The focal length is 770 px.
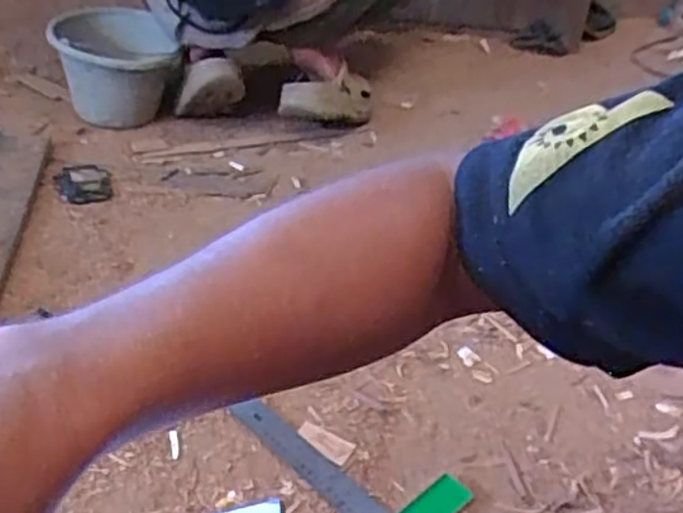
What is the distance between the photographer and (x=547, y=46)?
226.4 centimetres

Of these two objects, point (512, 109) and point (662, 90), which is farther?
point (512, 109)

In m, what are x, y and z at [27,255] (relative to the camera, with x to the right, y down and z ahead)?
(-0.494, -0.003, 1.152)

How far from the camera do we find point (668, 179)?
28.8 cm

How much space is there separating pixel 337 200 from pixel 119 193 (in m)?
1.103

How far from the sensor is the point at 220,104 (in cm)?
158.8

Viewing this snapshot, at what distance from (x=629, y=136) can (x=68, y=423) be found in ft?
0.742

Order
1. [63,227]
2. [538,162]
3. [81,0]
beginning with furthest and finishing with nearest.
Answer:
[81,0], [63,227], [538,162]

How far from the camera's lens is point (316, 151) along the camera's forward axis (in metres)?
1.563

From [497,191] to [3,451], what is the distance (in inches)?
8.69

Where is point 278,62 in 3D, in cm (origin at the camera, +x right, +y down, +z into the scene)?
(-12.8, -38.1, 154.0)

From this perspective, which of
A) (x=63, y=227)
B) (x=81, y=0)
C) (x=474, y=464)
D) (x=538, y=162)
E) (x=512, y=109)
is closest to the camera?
(x=538, y=162)

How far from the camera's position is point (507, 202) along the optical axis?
0.326 meters

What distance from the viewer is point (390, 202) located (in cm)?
33.5

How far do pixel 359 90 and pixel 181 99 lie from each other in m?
0.372

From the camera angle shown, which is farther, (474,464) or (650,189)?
(474,464)

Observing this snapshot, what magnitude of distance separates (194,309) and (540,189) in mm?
146

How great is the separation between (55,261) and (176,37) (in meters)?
0.527

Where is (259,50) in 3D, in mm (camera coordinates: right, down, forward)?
(-159, -391, 1476)

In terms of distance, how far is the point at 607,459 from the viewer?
0.975 metres

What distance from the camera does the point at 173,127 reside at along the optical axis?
5.113ft

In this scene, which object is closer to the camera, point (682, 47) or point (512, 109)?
point (512, 109)

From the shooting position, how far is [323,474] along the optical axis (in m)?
0.878
